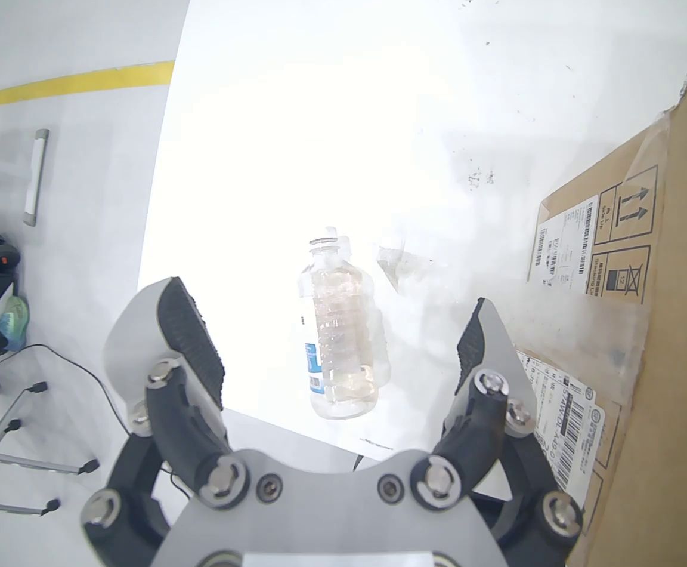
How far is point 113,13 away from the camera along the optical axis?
115.8cm

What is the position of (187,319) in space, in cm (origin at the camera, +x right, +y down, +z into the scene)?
(-6.0, 1.4, 10.6)

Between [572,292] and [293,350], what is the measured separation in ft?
0.865

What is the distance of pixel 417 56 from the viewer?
0.978 ft

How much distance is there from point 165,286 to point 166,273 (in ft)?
1.064

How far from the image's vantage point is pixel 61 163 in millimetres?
1210

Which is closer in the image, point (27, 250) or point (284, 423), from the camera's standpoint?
point (284, 423)

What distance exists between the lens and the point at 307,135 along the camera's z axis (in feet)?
1.073

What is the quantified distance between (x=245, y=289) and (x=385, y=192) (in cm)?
19.9

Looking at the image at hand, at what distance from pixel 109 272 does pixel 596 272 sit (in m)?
1.496

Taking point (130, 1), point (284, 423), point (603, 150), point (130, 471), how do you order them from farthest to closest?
point (130, 1) > point (284, 423) > point (603, 150) > point (130, 471)

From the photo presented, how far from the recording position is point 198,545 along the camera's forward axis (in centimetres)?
4.7

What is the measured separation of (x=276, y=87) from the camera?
1.102 ft

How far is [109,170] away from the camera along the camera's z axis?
1144mm

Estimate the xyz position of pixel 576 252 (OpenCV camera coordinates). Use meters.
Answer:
(0.146, -0.020, 0.176)

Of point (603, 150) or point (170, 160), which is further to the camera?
point (170, 160)

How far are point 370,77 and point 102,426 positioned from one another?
1598mm

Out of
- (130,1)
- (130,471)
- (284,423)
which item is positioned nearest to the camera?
(130,471)

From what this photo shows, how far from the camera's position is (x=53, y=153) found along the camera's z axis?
1.225 metres

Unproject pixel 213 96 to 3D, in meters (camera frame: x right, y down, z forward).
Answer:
(-0.168, -0.243, 0.356)

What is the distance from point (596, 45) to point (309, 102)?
29.7 cm

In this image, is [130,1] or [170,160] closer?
[170,160]

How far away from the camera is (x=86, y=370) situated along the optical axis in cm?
115.6
